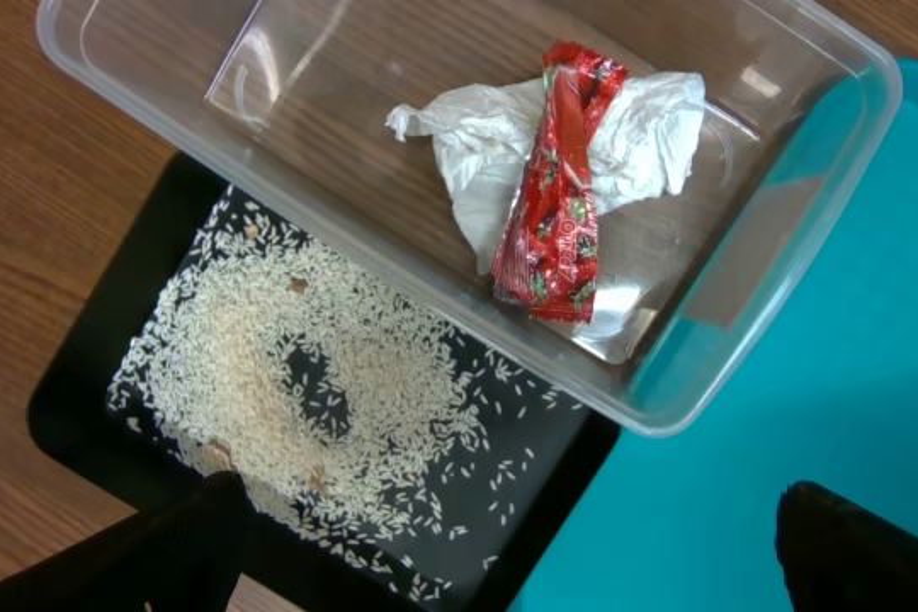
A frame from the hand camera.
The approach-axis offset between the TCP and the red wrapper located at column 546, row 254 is eighteen centimetres.
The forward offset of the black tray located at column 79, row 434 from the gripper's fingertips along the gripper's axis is seventeen centimetres.
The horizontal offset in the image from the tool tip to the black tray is twenty-five centimetres left.
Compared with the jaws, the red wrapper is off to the right.
